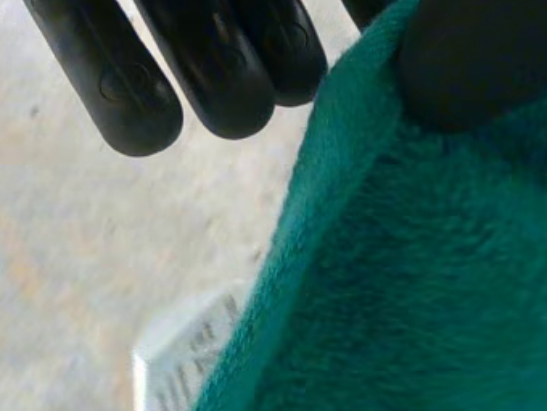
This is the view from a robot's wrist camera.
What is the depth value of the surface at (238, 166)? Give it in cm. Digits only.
66.3
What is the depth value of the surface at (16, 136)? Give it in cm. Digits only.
65.4
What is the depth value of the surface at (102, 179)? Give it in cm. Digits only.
65.3
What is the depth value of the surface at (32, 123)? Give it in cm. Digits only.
65.8
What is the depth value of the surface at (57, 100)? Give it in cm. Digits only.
66.3
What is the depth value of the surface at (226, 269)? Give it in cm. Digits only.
64.5
